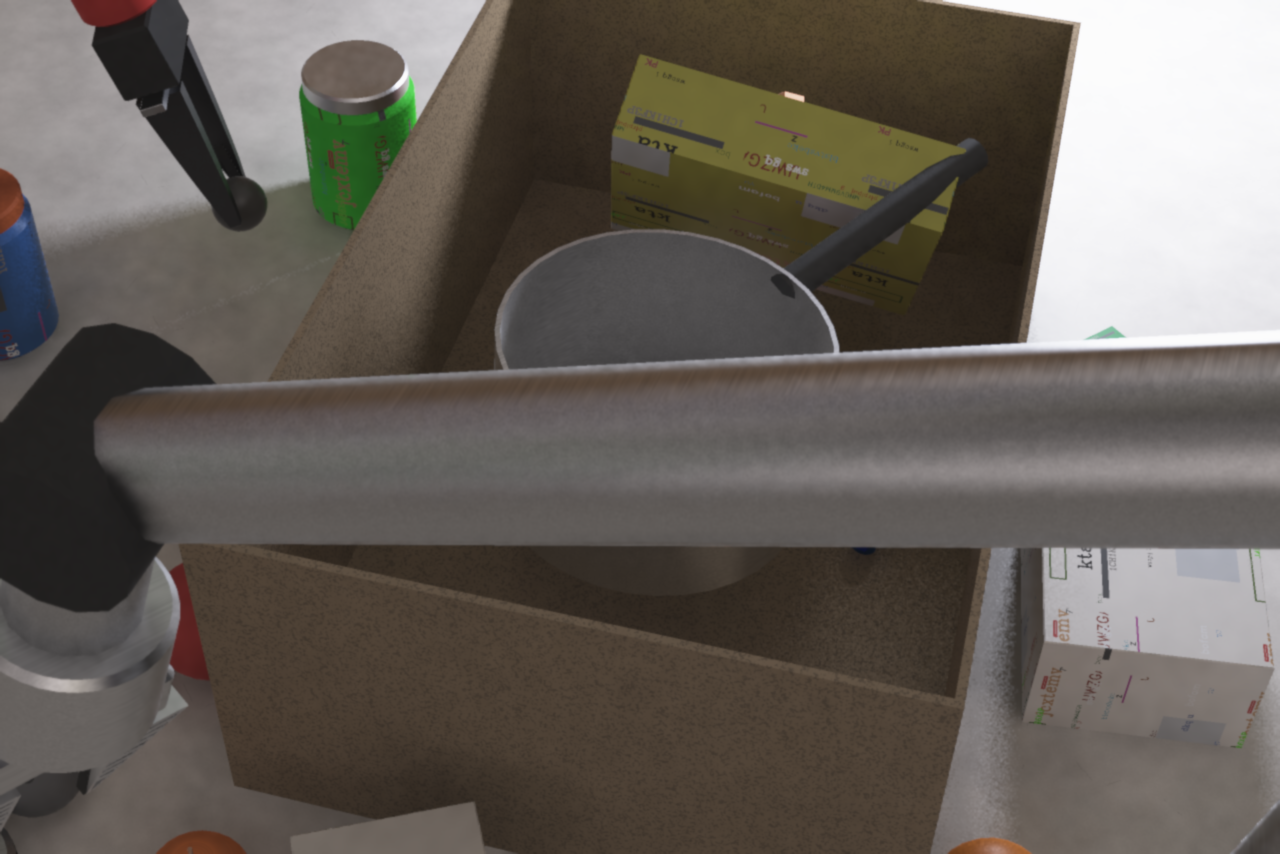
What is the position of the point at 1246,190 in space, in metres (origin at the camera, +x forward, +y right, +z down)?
(1.541, 0.489, -0.191)

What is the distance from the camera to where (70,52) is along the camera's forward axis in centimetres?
164.3

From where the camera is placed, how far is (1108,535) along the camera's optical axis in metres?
0.434

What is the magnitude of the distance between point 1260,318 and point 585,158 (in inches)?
20.79

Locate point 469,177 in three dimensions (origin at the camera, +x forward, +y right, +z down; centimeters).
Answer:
(134.4, -12.0, -17.5)

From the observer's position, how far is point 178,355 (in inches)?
24.05

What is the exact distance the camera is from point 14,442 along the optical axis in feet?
1.892

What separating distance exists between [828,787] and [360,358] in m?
0.409

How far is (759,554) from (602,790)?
0.586 feet

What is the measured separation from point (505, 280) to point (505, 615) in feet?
1.770

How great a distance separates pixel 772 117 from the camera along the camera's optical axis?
1218mm

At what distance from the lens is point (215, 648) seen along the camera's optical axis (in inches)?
40.48

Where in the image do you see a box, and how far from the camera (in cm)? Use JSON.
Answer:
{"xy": [770, 176], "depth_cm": 120.7}

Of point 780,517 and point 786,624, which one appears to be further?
point 786,624

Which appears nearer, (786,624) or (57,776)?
(57,776)

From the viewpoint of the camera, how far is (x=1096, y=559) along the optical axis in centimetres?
115.6

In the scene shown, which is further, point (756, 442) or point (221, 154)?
point (221, 154)

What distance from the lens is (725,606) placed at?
122.3cm
